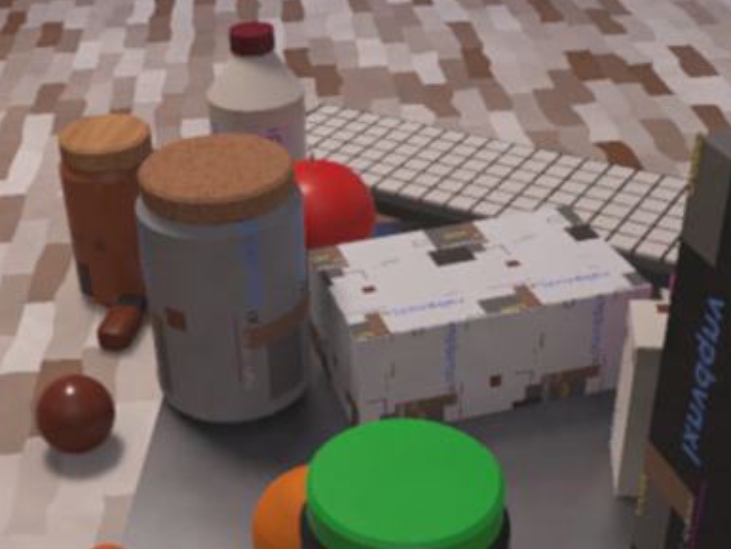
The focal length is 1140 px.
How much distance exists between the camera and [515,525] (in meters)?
0.551

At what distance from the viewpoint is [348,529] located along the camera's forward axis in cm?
36.1

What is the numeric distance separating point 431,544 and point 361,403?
0.239 meters

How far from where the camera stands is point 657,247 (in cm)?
74.8

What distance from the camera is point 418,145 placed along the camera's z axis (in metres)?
0.889

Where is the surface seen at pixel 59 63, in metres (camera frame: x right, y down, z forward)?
(-0.301, -0.208, 1.114)

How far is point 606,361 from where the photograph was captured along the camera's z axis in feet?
2.073

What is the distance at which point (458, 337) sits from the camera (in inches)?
23.31

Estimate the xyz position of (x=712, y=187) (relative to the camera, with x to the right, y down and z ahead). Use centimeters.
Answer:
(12.1, -3.0, 41.7)

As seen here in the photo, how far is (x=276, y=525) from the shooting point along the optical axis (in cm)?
48.3

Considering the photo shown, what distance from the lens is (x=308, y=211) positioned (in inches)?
27.82
